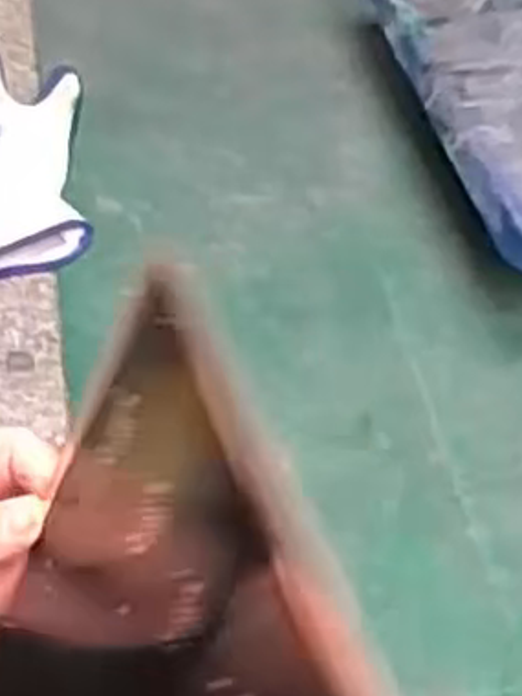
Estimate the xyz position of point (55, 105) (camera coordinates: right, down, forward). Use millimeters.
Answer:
(-131, -154, 785)

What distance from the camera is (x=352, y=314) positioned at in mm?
1435

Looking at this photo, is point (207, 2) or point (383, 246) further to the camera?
point (207, 2)

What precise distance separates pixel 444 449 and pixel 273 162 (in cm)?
44.7

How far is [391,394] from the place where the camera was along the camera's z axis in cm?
136.6

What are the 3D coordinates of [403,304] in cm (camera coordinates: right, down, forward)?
(16.4, -4.8, 146.0)

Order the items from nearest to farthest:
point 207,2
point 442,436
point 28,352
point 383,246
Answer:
1. point 28,352
2. point 442,436
3. point 383,246
4. point 207,2

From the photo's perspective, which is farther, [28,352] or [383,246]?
[383,246]

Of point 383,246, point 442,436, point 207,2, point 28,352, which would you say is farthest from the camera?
point 207,2

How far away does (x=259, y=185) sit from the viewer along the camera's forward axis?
153.2 cm

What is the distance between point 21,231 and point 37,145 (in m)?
0.066

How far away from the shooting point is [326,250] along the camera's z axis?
1.490 meters

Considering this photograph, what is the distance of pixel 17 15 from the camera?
87.0 centimetres

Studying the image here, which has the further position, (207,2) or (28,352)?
(207,2)

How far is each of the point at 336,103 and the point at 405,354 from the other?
449 mm

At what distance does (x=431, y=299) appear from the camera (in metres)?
1.476

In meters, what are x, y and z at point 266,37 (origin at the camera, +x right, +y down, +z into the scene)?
(0.004, -0.427, 1.752)

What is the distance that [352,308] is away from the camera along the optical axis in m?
1.440

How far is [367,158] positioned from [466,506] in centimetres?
51.7

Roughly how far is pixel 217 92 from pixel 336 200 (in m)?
0.233

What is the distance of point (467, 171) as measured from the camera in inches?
54.92

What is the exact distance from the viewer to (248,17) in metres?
1.762

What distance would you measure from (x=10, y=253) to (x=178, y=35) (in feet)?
3.568
